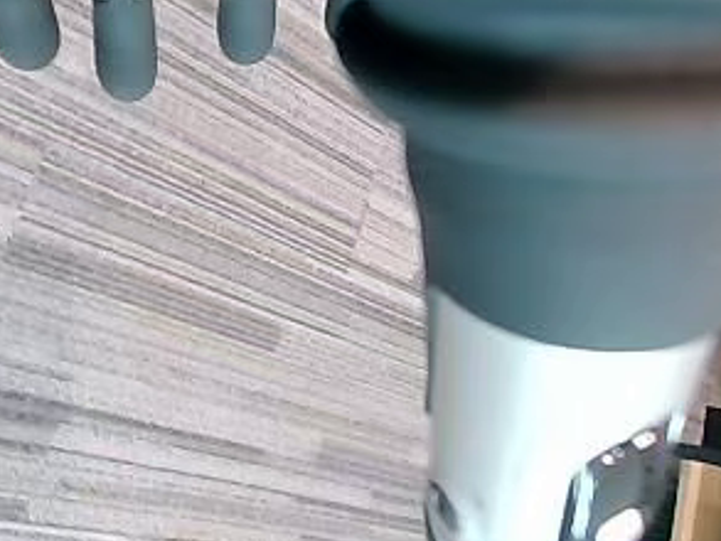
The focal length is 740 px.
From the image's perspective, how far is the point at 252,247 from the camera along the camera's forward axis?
0.754m

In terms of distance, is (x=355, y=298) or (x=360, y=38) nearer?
(x=360, y=38)

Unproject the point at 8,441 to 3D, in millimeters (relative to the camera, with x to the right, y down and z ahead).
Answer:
(-287, 140, 585)

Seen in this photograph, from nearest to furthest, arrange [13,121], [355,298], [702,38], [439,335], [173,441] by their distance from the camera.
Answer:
[702,38]
[439,335]
[13,121]
[173,441]
[355,298]

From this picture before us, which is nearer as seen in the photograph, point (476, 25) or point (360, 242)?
point (476, 25)

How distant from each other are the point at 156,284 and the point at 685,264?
2.117 feet

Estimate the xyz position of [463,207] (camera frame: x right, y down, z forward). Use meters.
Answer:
(0.009, -0.006, 0.069)

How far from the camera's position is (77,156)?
2.003ft

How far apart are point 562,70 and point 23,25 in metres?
0.138

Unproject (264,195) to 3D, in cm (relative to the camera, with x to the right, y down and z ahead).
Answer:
(-10.0, -7.8, 76.1)

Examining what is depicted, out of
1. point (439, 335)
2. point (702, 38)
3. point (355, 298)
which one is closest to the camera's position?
point (702, 38)

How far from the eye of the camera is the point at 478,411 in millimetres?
83

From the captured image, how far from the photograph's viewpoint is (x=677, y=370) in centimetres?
7.8

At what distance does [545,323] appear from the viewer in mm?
74

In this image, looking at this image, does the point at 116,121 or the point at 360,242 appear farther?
the point at 360,242

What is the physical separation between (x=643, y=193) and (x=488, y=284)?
0.016 m

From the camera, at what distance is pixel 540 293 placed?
0.072 m

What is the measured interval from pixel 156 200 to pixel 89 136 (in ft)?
0.283

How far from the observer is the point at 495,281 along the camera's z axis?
7.3 centimetres

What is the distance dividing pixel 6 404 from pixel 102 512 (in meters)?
0.140

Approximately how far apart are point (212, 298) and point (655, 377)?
67.1cm

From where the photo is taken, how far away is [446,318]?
0.080 m

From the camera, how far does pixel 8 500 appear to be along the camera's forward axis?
0.589 m
